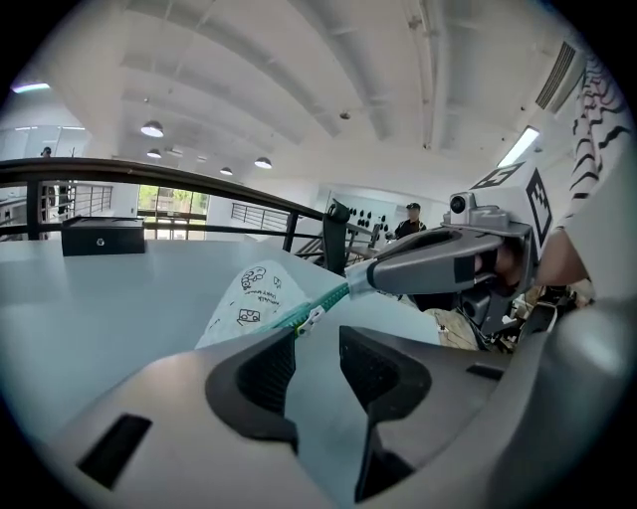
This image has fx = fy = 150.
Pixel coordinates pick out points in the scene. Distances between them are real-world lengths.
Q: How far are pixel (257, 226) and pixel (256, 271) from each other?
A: approximately 6.20 m
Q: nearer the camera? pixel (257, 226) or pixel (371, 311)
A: pixel (371, 311)
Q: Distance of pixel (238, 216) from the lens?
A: approximately 6.46 m
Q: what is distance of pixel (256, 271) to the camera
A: approximately 0.23 m
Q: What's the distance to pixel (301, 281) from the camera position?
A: approximately 0.43 m
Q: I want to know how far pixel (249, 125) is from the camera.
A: approximately 3.47 m
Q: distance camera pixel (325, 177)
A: approximately 4.30 m
